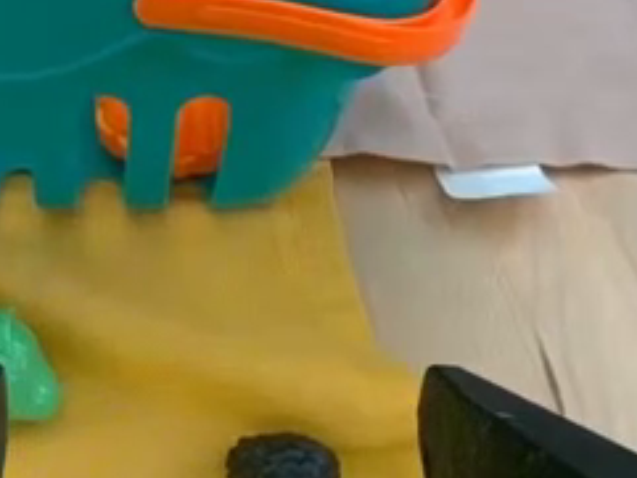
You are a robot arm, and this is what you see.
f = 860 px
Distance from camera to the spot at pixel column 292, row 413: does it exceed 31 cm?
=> no
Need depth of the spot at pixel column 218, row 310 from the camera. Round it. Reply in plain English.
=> The spot at pixel column 218, row 310 is at a depth of 24 cm.
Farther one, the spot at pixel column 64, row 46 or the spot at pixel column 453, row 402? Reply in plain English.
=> Comparing the spot at pixel column 453, row 402 and the spot at pixel column 64, row 46, the more distant object is the spot at pixel column 64, row 46.
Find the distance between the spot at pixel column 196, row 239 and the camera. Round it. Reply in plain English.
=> The z-distance from the camera to the spot at pixel column 196, row 239 is 26 cm.
